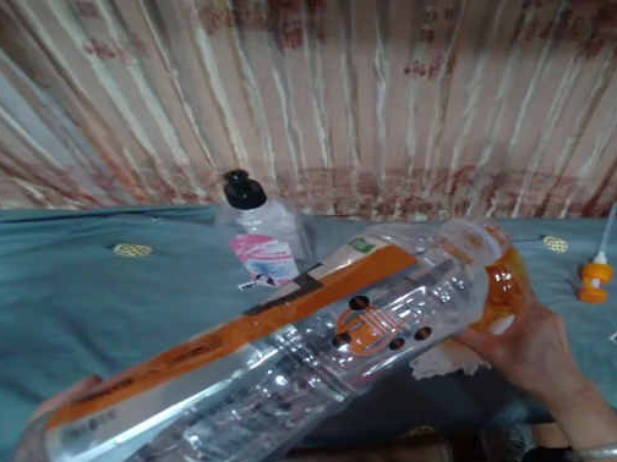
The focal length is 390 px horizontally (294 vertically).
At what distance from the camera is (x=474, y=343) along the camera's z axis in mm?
282

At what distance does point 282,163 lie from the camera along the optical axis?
1.026 metres

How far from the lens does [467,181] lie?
1030 mm

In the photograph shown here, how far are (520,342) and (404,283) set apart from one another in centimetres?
17.5

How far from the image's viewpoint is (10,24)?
83.4 centimetres

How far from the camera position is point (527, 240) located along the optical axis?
0.497m

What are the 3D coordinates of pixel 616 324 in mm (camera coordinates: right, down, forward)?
(359, 144, 381)

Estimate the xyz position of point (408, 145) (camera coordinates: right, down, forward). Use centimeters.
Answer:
(24.5, -27.7, 95.5)

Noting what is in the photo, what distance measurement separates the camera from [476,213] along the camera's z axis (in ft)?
3.543

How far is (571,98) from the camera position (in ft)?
2.640

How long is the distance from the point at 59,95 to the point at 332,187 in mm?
584

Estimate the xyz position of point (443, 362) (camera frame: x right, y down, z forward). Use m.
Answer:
(0.136, 0.179, 0.369)

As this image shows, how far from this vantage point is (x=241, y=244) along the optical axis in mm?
389

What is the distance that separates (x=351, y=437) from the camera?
333 mm
